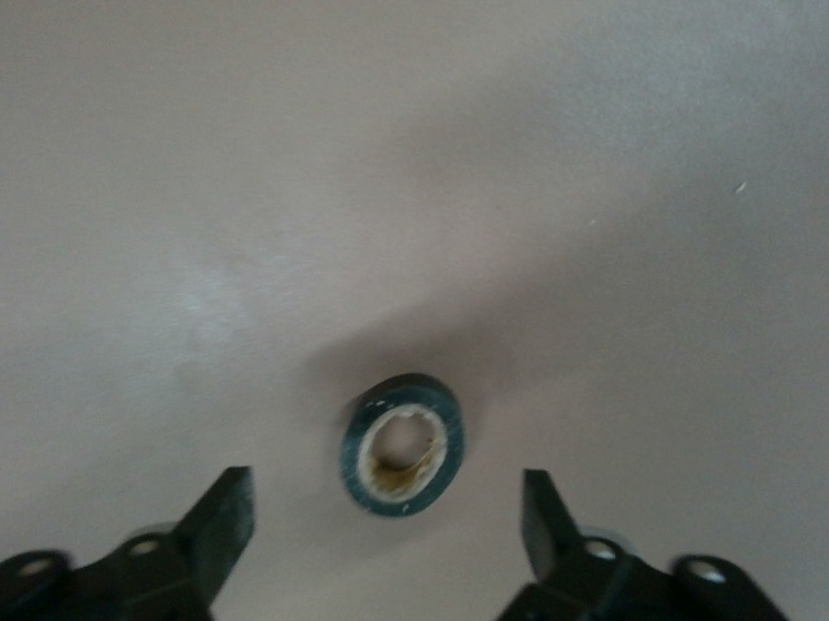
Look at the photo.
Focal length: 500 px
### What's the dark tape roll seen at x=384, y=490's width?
4.9 cm

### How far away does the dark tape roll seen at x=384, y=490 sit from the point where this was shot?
20.2 cm

